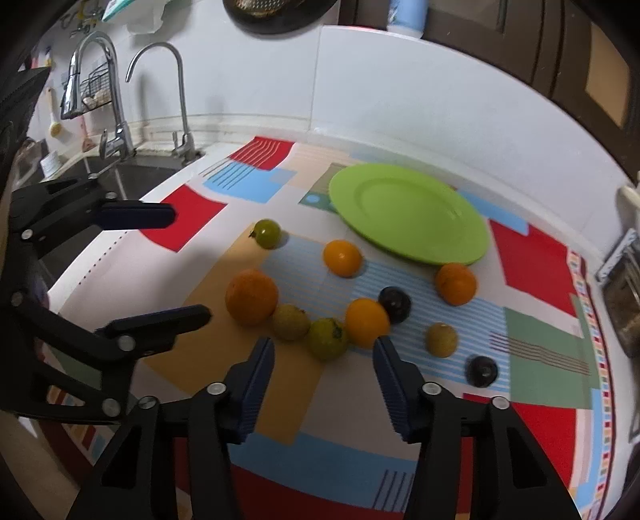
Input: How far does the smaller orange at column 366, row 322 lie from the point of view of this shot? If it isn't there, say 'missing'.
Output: It's 6.5 inches away.
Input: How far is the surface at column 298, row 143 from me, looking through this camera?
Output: Estimated at 15.4 inches.
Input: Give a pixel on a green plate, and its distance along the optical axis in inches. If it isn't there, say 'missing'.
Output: column 407, row 211, 11.9 inches
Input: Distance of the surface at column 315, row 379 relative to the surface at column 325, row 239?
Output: Straight line: 5.7 inches.
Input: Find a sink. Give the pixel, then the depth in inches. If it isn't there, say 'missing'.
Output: column 132, row 173, 17.1 inches
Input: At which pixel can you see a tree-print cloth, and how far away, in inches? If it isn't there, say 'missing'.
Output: missing
